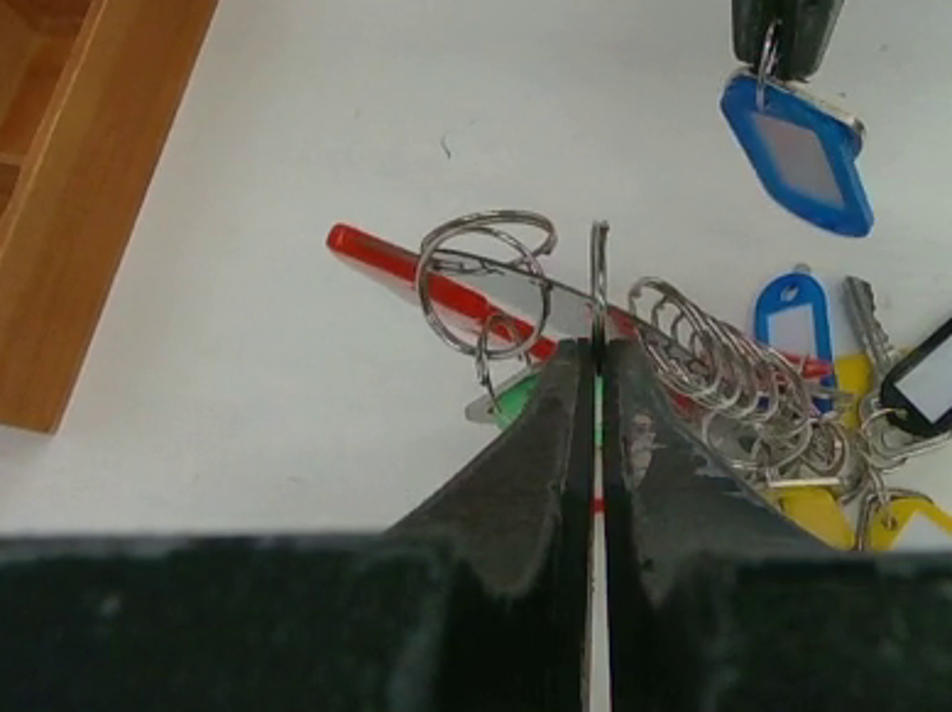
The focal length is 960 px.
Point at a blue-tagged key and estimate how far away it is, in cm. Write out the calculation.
Location: (803, 157)
Endpoints: (720, 106), (867, 194)
Span in pixels = √((867 − 720)² + (194 − 106)²) = 171 px
True span ≈ 2.9 cm
Distance from the camera = focal length × true span / span in pixels = 960 × 2.9 / 171 = 16.3 cm
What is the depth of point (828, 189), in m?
0.16
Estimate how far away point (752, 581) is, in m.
0.03
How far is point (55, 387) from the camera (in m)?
0.34
